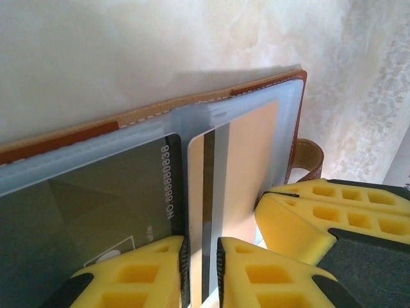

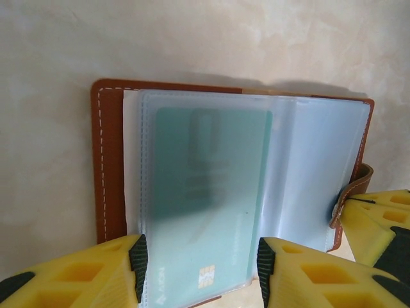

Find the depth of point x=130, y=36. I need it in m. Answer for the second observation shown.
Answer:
0.084 metres
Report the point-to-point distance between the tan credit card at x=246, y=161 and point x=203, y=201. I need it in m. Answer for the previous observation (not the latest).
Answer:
0.026 metres
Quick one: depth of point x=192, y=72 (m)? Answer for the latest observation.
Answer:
0.098 metres
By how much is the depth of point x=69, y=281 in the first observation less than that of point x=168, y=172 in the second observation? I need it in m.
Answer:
0.031 metres
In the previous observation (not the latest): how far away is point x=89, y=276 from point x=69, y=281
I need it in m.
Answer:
0.005 metres
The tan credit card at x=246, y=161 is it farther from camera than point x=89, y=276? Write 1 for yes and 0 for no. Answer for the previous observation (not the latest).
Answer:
1
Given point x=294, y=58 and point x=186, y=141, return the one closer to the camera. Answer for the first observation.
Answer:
point x=186, y=141
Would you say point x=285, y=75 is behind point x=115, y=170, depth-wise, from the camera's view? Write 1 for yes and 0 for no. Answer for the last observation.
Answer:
1
